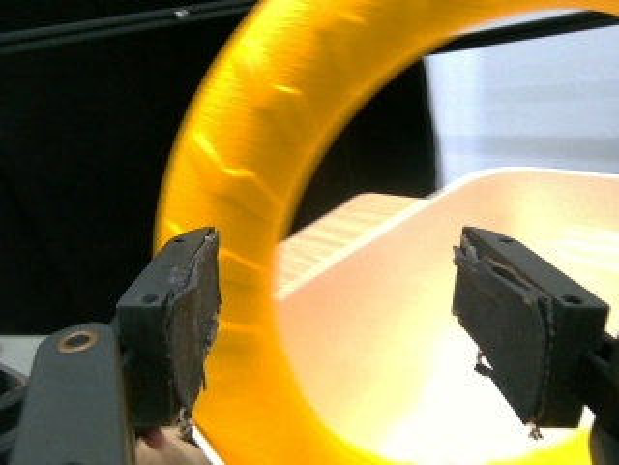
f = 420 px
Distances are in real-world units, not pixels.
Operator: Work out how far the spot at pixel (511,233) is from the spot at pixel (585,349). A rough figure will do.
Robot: 0.25m.
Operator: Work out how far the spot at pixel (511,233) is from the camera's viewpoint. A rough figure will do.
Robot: 0.30m.
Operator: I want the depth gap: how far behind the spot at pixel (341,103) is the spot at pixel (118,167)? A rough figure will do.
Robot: 1.05m.
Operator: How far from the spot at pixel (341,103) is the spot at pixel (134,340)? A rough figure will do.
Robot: 0.09m.
